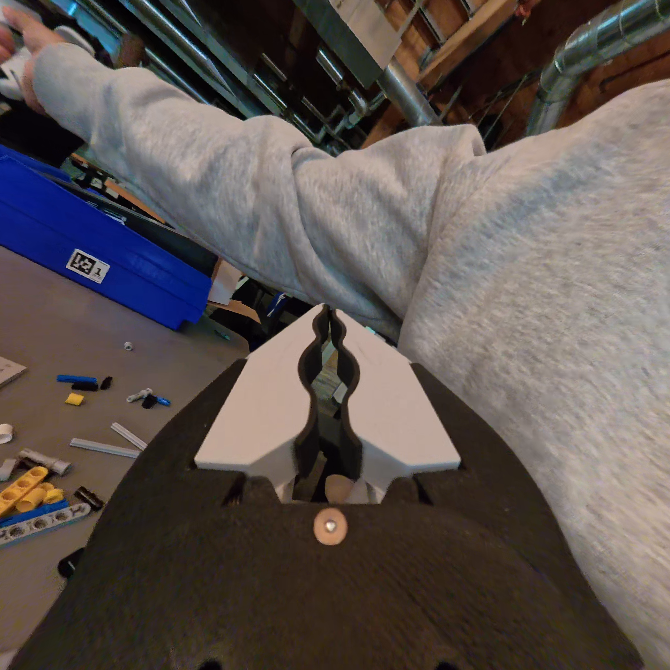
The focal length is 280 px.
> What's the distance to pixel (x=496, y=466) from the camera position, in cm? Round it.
Somewhere near 6 centimeters.
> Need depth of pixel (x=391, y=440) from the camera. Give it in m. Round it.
It's 0.07 meters away.
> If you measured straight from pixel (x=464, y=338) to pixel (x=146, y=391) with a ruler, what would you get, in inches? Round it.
~11 inches
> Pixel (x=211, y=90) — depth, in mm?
4994 millimeters from the camera.
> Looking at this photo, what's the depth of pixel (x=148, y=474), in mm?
62 millimeters.
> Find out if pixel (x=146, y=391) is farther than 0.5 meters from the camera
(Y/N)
N
